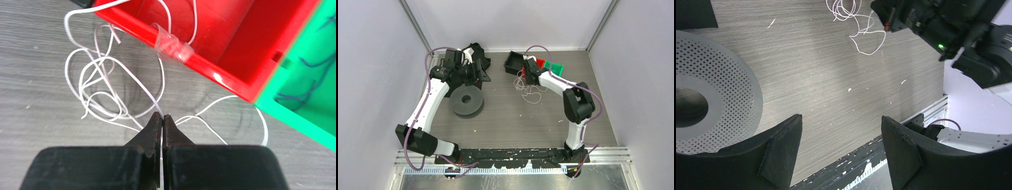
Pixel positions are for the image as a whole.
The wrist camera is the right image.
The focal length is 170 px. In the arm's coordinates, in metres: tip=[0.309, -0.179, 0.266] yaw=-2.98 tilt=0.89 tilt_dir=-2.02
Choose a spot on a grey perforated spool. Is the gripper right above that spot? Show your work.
Grey perforated spool: at (712, 87)
Where the gripper would land: (771, 86)
Offset right in the image ≈ -0.095 m
Offset up in the image ≈ 0.012 m
Image right, in the arm's axes = (cos(yaw), sin(yaw)) = (cos(-2.98), sin(-2.98)) = (-0.987, -0.161)
Image up, in the arm's axes = (-sin(yaw), cos(yaw)) = (0.161, -0.987)
Move = offset right · image right + offset up · image up = -0.095 · (-0.987, -0.161) + 0.012 · (0.161, -0.987) = (0.096, 0.003) m
Target = tip + move = (0.309, -0.179) + (0.096, 0.003) = (0.405, -0.176) m
Length of the move = √(0.096² + 0.003²) = 0.096 m
Lined up (within 0.02 m)? 0.096 ≥ 0.02, so no
